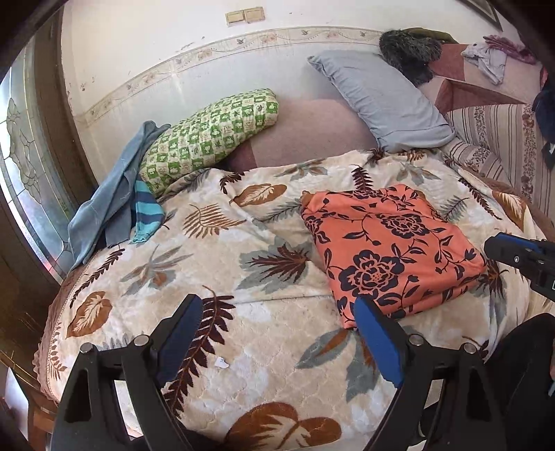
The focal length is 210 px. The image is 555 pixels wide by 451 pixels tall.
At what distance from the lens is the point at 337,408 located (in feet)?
0.532

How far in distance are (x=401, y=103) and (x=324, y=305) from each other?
73.1 cm

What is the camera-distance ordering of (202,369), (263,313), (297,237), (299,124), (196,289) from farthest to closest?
(299,124)
(297,237)
(196,289)
(263,313)
(202,369)

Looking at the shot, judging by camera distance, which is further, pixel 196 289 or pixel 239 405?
pixel 196 289

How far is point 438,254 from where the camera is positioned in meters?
0.231

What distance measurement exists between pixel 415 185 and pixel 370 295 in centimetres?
42.1

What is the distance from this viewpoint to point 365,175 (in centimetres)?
53.2

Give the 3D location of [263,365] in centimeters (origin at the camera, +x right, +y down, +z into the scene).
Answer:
(-1.4, 14.6, 21.2)

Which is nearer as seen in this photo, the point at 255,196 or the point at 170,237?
the point at 170,237

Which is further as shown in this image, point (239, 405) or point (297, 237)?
point (297, 237)

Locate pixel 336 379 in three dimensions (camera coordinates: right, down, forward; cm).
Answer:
(6.5, 15.3, 18.7)

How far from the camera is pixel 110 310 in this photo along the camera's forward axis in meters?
0.295

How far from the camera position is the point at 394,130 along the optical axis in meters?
0.528

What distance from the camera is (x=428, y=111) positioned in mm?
538

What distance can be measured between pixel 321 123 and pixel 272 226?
477mm

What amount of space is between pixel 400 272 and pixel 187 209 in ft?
1.713

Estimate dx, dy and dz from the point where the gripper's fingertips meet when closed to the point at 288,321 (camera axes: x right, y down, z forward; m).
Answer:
(0.015, 0.070, 0.123)

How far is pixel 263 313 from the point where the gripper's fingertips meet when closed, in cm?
15.3

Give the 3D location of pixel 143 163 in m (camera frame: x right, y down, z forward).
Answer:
(-0.433, -0.244, 0.565)

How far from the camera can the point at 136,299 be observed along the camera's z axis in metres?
0.312

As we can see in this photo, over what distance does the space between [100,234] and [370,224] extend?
0.698m

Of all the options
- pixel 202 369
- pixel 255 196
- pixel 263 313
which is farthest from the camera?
pixel 255 196

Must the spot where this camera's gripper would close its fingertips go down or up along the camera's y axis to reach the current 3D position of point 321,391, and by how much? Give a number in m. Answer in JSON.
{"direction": "down", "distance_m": 0.128}

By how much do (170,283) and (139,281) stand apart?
0.086 m

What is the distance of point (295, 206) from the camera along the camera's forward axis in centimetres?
47.5

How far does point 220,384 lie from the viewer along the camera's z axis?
0.644ft

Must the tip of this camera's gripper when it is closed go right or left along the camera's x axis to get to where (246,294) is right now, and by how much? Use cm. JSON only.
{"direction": "left", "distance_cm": 4.2}
